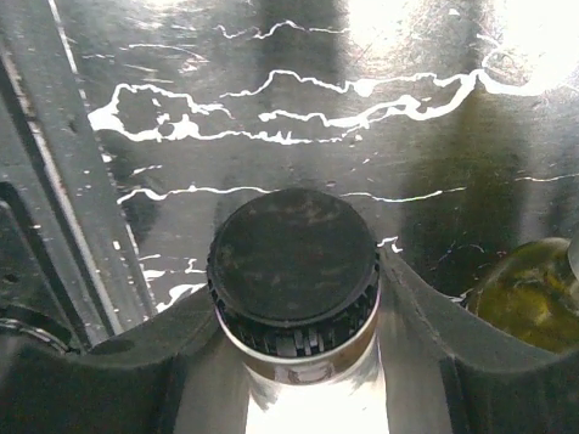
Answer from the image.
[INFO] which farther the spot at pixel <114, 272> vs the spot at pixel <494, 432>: The spot at pixel <114, 272>
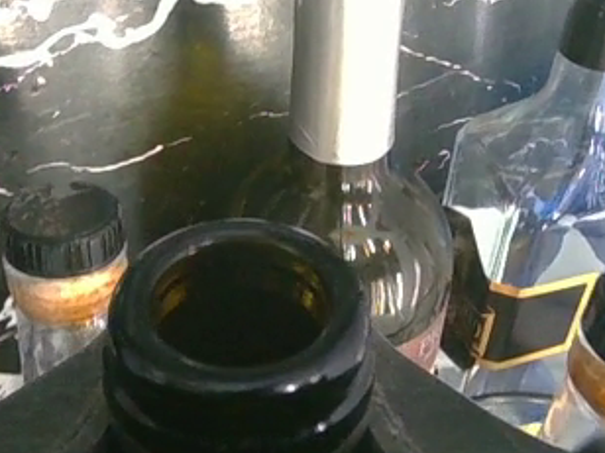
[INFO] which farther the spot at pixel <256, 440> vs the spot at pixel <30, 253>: The spot at pixel <30, 253>
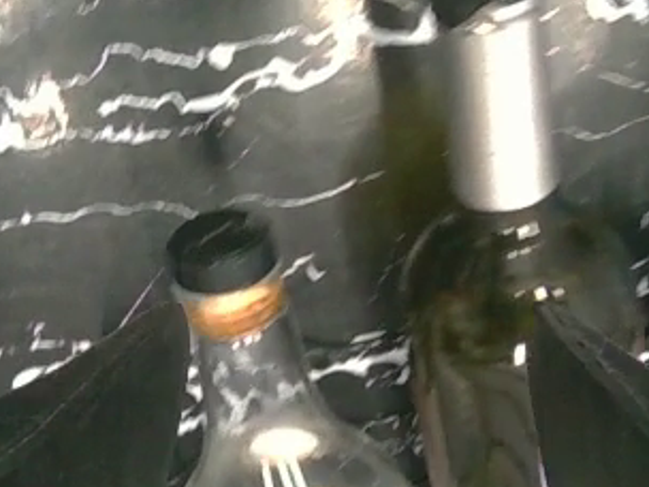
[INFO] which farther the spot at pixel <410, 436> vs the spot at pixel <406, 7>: The spot at pixel <410, 436>
